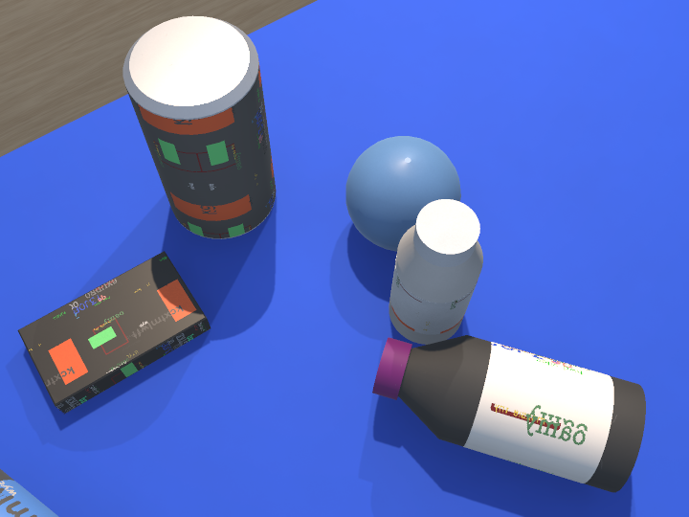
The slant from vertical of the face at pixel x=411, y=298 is 0°.
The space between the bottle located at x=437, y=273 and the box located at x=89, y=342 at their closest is 10.3 centimeters.
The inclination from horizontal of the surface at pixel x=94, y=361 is 0°.
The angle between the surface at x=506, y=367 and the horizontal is 17°.
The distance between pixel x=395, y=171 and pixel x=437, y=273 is 7.1 centimeters.
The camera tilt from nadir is 28°.
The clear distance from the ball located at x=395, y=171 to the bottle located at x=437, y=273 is 0.5 centimeters.
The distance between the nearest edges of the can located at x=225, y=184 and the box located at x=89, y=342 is 2.3 centimeters.
